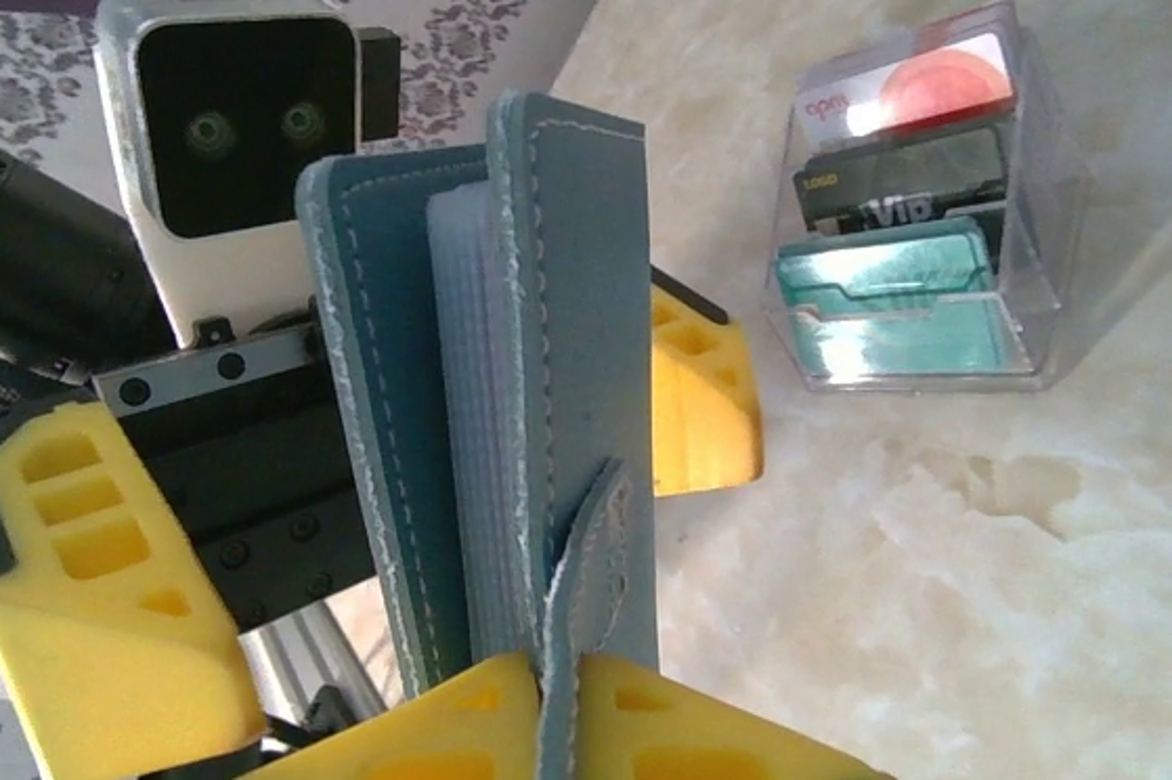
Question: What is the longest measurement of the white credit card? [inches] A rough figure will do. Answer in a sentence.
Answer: The longest visible dimension of the white credit card is 3 inches.

